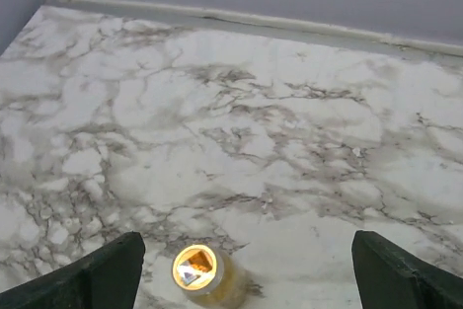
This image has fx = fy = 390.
In reality, the gold lid near (194, 269) is 1.4 in wide.
The picture puts the gold lid near (194, 269) at a depth of 12.0 in.
